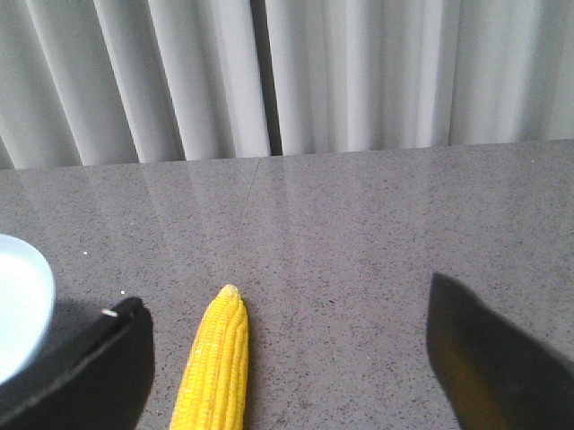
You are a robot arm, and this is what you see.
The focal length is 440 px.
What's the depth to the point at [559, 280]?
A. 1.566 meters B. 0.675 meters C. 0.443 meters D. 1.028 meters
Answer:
C
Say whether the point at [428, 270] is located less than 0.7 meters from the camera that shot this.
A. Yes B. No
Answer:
A
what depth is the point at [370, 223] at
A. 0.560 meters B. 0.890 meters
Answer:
A
